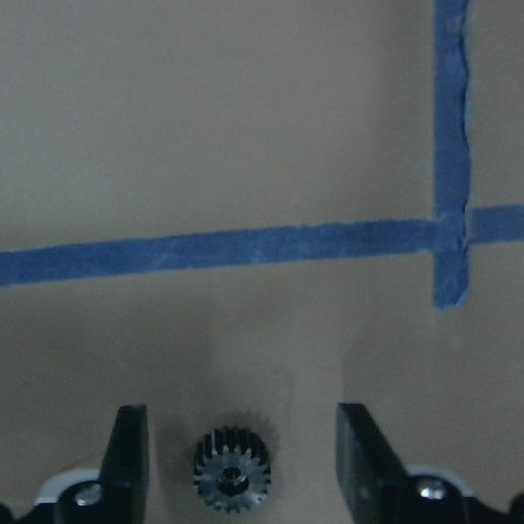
**Say the move that gets the fingers lined up with the gear @ (232, 470). Reply in plain English.**
I'd say 0.2 centimetres left and 1.3 centimetres down.

**I want to know how far the gear @ (232, 470) is from the camera. Reply in plain English.**
16.6 centimetres, roughly.

